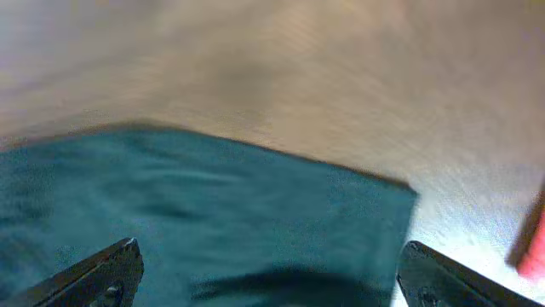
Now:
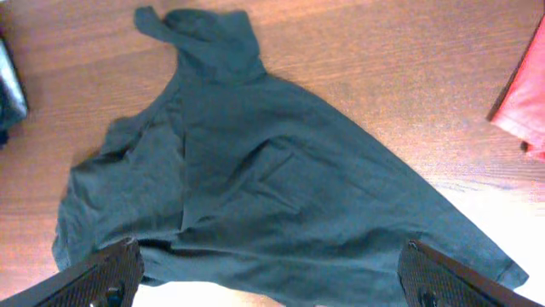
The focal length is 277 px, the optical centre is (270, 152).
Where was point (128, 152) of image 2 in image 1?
out of view
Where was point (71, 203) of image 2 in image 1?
out of view
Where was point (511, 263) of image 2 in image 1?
out of view
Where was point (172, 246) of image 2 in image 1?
out of view
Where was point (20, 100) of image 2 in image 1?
out of view
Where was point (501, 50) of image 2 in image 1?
[518, 126]
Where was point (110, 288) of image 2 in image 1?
on the gripper
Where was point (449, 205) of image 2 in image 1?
out of view
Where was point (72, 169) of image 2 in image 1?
out of view
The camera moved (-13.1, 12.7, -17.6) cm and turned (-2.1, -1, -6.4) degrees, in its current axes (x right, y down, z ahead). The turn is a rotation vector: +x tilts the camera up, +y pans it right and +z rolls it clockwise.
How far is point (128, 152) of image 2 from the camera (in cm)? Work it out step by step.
Match in image 1: out of view, so can't triangulate
Estimated depth ≈ 48.4 cm
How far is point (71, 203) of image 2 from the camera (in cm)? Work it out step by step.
Match in image 1: out of view, so can't triangulate
Estimated depth ≈ 51.6 cm
